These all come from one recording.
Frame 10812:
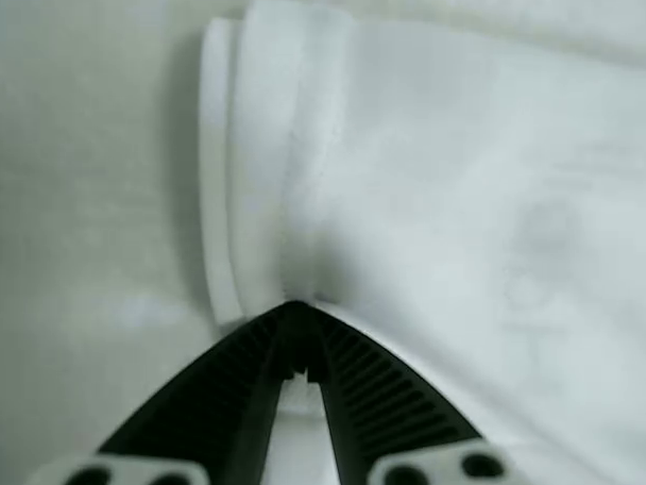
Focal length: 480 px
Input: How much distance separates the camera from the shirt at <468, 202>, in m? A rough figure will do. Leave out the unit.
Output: 0.14
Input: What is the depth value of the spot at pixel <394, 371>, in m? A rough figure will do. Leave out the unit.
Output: 0.11
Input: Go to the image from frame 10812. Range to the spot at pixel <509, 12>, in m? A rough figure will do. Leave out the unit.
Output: 0.13
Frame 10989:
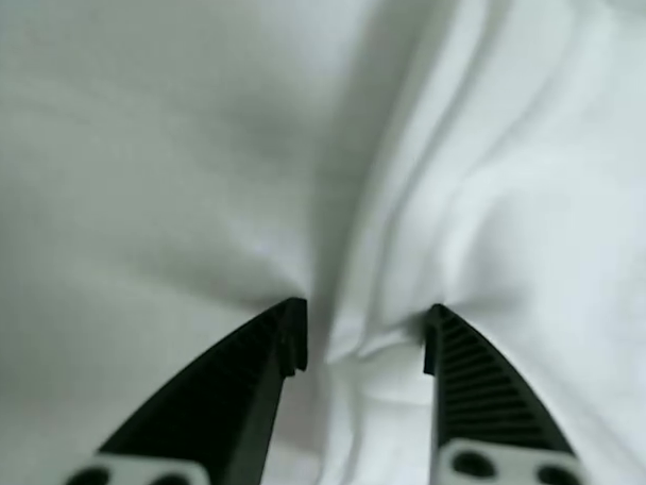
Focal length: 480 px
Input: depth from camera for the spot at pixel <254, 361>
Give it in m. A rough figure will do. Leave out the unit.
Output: 0.11
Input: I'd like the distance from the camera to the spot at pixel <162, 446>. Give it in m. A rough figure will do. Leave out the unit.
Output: 0.08
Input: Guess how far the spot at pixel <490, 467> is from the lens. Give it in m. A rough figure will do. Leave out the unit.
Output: 0.08
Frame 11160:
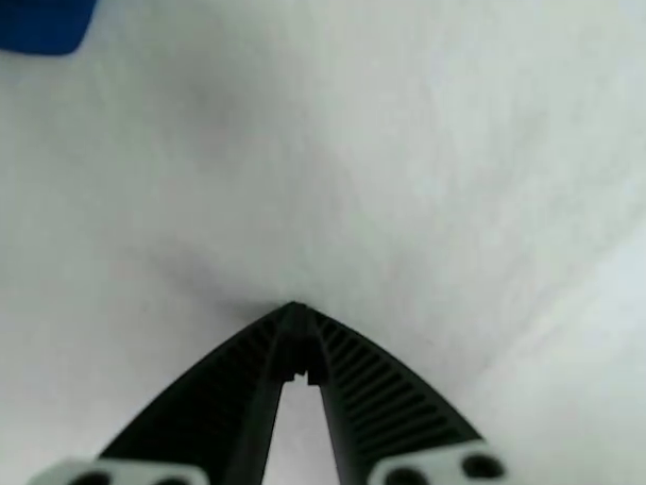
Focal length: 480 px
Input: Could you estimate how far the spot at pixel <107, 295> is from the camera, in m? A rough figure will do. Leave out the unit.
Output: 0.12
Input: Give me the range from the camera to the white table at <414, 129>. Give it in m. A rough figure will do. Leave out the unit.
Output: 0.10
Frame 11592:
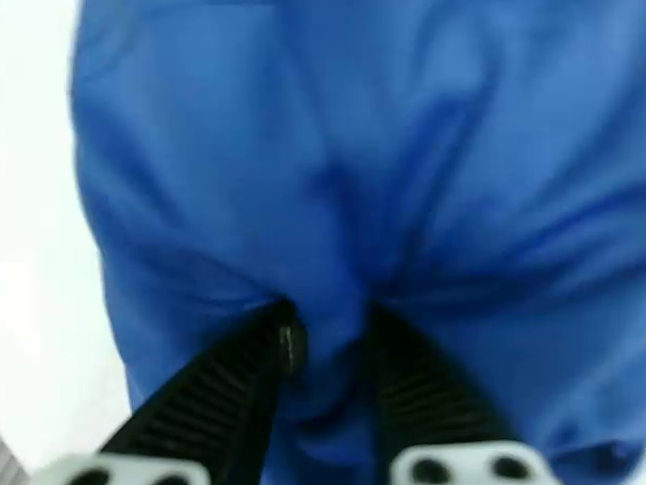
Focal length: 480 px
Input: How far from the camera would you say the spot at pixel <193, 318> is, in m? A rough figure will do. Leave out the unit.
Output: 0.14
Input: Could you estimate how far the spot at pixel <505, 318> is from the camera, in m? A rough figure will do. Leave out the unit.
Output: 0.12
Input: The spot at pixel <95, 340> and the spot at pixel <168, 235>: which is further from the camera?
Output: spot at pixel <95, 340>
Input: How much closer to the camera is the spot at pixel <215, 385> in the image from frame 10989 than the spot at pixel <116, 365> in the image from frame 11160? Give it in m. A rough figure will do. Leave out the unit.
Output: 0.03
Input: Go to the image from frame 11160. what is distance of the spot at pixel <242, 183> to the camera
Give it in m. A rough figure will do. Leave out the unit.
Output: 0.11
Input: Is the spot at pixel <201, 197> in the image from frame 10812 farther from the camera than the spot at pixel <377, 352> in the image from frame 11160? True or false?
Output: True
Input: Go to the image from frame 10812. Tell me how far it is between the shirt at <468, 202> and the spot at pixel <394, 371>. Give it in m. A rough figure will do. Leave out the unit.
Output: 0.06
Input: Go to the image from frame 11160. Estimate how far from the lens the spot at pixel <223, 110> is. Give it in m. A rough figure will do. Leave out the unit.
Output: 0.10
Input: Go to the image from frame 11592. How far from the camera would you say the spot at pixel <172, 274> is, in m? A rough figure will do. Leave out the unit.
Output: 0.14
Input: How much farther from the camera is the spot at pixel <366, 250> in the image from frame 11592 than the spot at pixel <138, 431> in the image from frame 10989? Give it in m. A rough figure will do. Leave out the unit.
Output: 0.04
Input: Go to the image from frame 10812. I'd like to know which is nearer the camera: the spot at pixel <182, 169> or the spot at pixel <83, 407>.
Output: spot at pixel <182, 169>
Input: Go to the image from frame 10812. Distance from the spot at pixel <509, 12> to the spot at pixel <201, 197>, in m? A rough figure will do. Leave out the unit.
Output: 0.10
